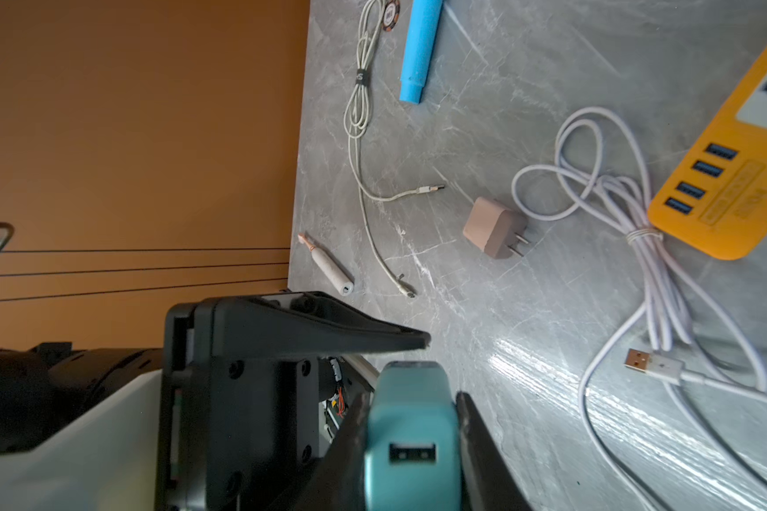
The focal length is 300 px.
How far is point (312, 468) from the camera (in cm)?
14.9
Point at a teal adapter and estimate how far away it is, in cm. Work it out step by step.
Location: (410, 440)
Edges: (366, 436), (459, 436)
Size in pixels = 459 - 366 = 93 px
Actual size ~ 2.4 cm
Distance = focal length * actual size / size in pixels = 300 * 2.4 / 93 = 7.7 cm
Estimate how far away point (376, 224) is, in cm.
44.5
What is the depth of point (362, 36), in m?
0.477
